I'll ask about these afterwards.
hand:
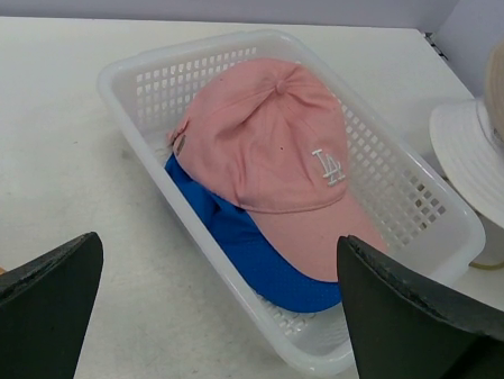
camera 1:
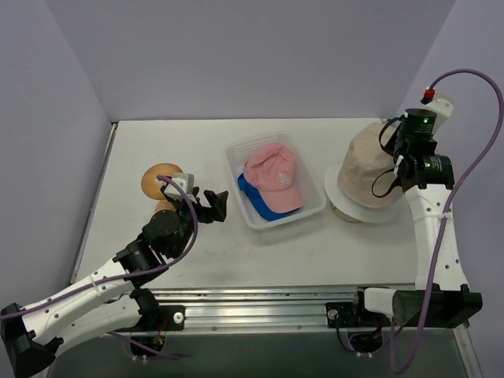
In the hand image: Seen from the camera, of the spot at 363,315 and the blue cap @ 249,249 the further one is the blue cap @ 249,249.
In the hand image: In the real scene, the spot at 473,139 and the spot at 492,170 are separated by four centimetres, point to point.
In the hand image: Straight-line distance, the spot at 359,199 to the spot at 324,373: twenty-six centimetres.
